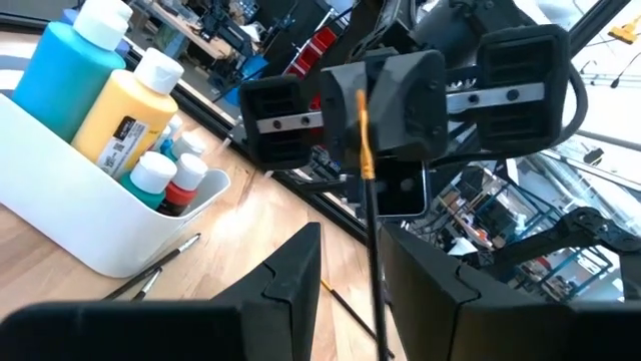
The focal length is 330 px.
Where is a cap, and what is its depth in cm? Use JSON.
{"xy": [158, 71], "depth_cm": 22.9}
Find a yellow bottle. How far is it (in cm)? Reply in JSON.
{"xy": [134, 108], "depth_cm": 22.7}
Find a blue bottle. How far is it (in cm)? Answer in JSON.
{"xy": [76, 59], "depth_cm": 22.0}
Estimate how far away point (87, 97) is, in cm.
23.3
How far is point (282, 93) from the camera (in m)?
0.220
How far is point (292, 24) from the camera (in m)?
4.303
